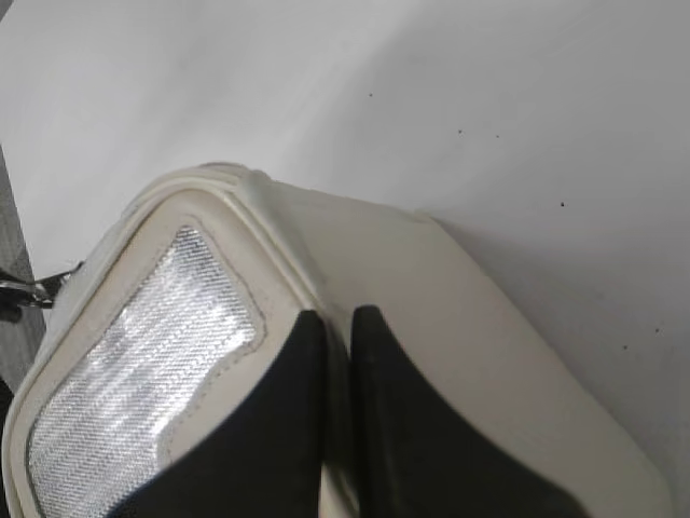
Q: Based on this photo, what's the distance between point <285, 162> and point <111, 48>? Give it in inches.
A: 9.4in
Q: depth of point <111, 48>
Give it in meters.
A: 0.456m
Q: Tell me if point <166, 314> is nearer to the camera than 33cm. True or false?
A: true
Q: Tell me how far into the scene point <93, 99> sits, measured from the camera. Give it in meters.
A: 0.463m
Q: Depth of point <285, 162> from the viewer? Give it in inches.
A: 12.8in
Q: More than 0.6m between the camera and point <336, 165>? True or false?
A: false
